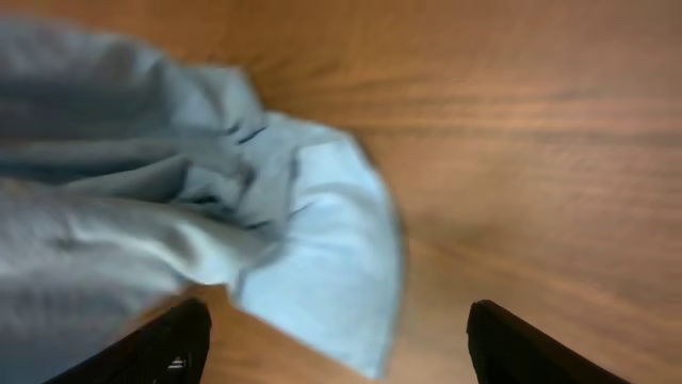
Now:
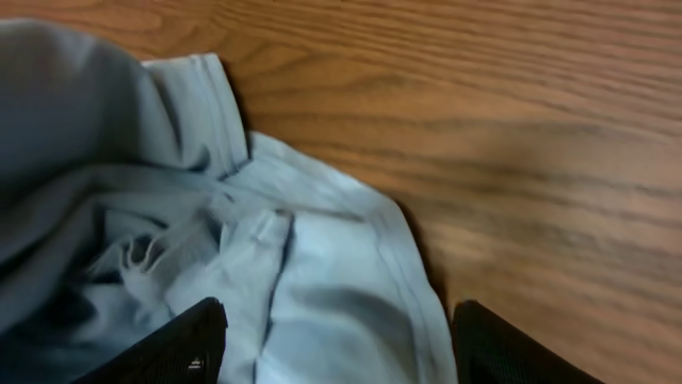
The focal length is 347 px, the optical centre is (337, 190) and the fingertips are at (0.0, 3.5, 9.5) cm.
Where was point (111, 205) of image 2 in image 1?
[191, 161]
